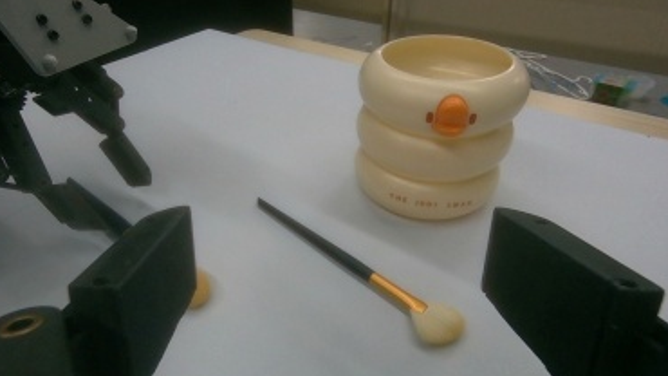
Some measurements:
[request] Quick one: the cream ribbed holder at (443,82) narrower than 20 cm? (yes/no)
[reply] yes
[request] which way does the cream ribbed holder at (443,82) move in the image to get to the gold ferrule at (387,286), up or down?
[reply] down
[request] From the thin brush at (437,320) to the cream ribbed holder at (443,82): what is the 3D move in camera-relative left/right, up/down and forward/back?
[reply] 0.7 cm right / 12.6 cm up / 1.2 cm forward
